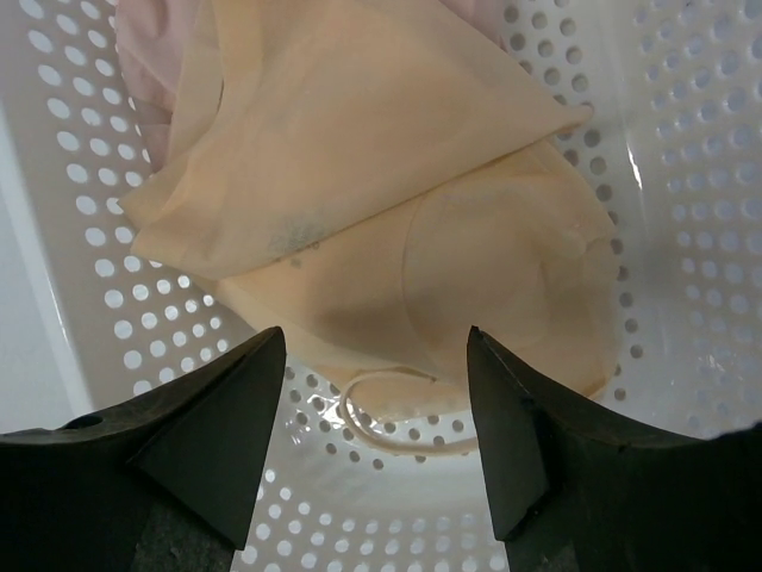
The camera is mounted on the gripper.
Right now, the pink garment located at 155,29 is 13.9 centimetres from the gripper tips.
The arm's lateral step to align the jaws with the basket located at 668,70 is 10.8 centimetres to the right.
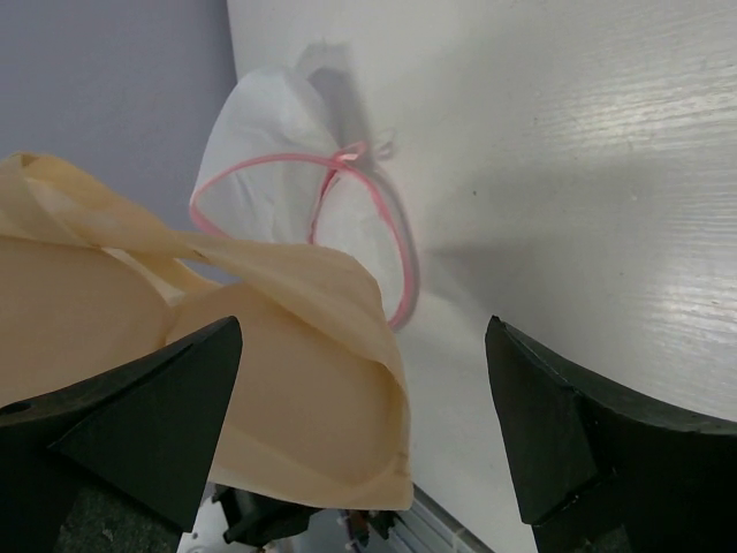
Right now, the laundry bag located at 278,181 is 32.9 centimetres from the gripper tips.
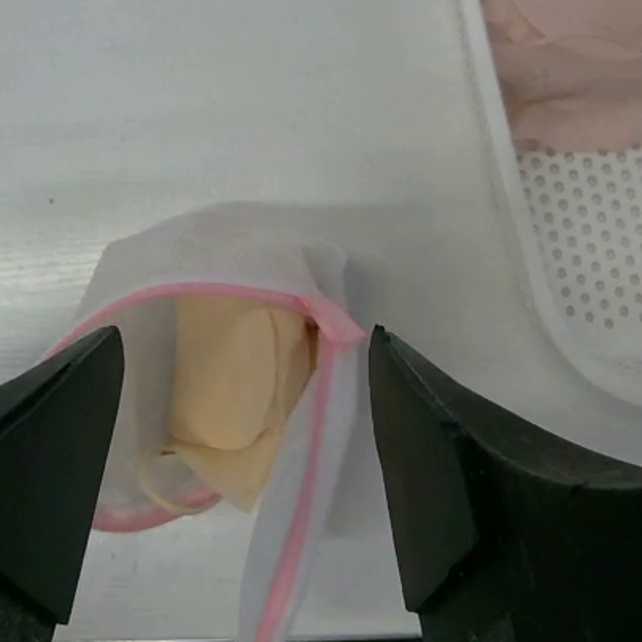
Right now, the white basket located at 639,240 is 33.7 centimetres from the gripper tips.
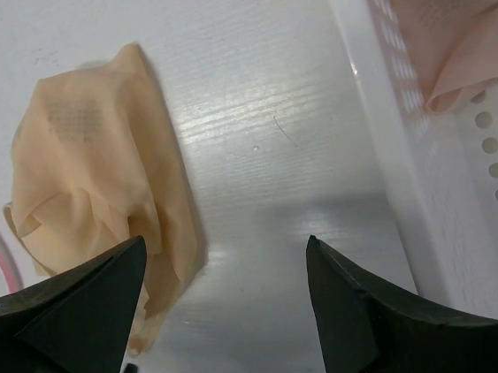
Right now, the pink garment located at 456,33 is 13.3 centimetres from the gripper tips.
